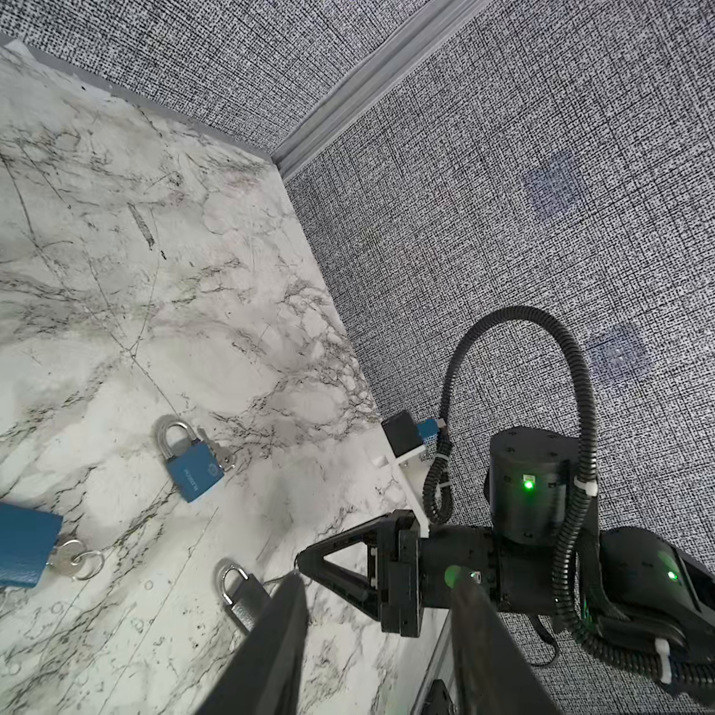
- Were this image turned on its side counterclockwise, would the marble be shown below or above the blue padlock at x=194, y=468?
= below
- Does the blue padlock sit sideways between the marble and the image's right edge?
= yes
